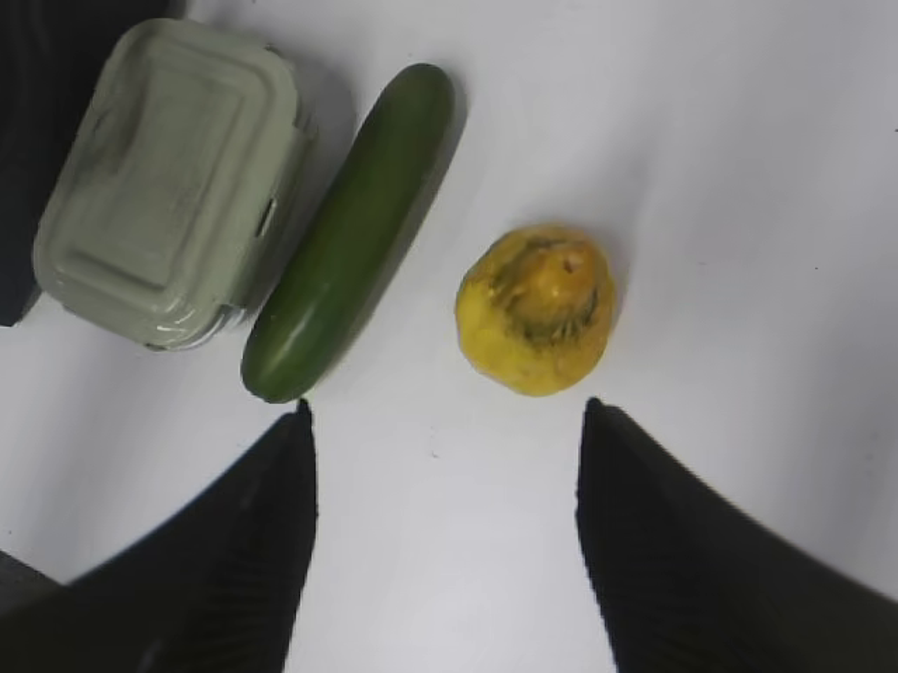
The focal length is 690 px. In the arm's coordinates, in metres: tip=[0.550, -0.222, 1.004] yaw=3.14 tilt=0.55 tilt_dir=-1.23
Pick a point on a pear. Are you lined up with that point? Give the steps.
Pear: pixel (536, 309)
Spot straight below the gripper: (528, 402)
Gap right in the picture ≈ 0.009 m
Gap up in the picture ≈ 0.038 m
Picture right, in the arm's axes = (cos(yaw), sin(yaw)) = (cos(3.14), sin(3.14)) = (-1.000, 0.002)
Picture up, in the arm's axes = (-sin(yaw), cos(yaw)) = (-0.002, -1.000)
Move = gap right × picture right + gap up × picture up = 0.009 × (-1.000, 0.002) + 0.038 × (-0.002, -1.000) = (-0.009, -0.038) m
Goal = tip + move = (0.550, -0.222) + (-0.009, -0.038) = (0.541, -0.260) m
Distance to move = √((-0.009)² + (-0.038)²) = 0.039 m
Lined up (within 0.02 m)? 0.039 ≥ 0.02, so no
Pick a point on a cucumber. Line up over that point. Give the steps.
Cucumber: pixel (350, 232)
Spot straight below the gripper: (528, 402)
Gap right in the picture ≈ -0.077 m
Gap up in the picture ≈ 0.079 m
Picture right, in the arm's axes = (cos(yaw), sin(yaw)) = (cos(3.14), sin(3.14)) = (-1.000, 0.002)
Picture up, in the arm's axes = (-sin(yaw), cos(yaw)) = (-0.002, -1.000)
Move = gap right × picture right + gap up × picture up = -0.077 × (-1.000, 0.002) + 0.079 × (-0.002, -1.000) = (0.077, -0.079) m
Goal = tip + move = (0.550, -0.222) + (0.077, -0.079) = (0.627, -0.301) m
Distance to move = √(0.077² + (-0.079)²) = 0.110 m
Lined up already (within 0.02 m)? 0.110 ≥ 0.02, so no
